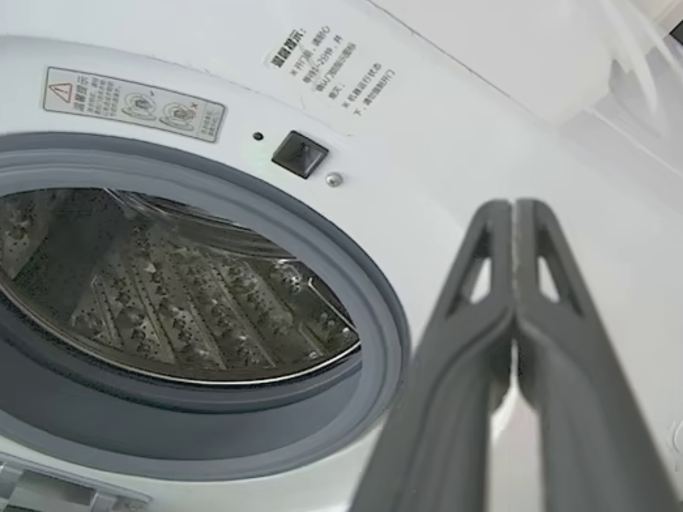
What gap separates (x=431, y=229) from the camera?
0.377m

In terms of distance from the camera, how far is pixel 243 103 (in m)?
0.336

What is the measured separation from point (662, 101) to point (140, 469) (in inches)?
20.82

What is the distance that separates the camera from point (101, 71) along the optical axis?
332 mm

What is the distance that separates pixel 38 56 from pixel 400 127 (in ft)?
0.558

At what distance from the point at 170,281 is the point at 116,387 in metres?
0.229

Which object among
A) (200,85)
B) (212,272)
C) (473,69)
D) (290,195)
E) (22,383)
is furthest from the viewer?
(212,272)

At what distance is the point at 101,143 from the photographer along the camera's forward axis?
0.367 meters

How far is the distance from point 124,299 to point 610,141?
0.605 meters

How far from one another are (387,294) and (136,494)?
0.337 m

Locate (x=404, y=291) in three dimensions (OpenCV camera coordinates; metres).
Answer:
(0.040, 0.023, 0.422)

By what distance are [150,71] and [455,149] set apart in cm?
14.9

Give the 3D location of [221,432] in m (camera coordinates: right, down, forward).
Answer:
(-0.099, 0.151, 0.619)

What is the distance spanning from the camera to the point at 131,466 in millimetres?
601

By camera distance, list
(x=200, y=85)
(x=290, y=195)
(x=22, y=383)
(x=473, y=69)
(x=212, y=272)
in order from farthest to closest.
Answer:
(x=212, y=272), (x=22, y=383), (x=290, y=195), (x=200, y=85), (x=473, y=69)

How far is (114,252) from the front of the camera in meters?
0.829

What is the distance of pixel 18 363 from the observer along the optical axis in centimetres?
59.1

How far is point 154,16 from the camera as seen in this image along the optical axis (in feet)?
0.941

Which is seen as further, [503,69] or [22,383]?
[22,383]

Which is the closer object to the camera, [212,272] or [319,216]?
[319,216]

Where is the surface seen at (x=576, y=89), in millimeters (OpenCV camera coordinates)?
(139, -100, 364)

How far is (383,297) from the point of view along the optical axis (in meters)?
0.426

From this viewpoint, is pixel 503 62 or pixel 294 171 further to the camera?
pixel 294 171
